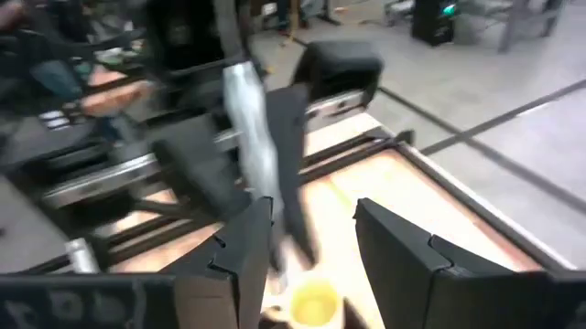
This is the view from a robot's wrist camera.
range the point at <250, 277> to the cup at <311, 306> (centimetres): 41
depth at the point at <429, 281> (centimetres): 6
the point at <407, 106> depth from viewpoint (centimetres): 249
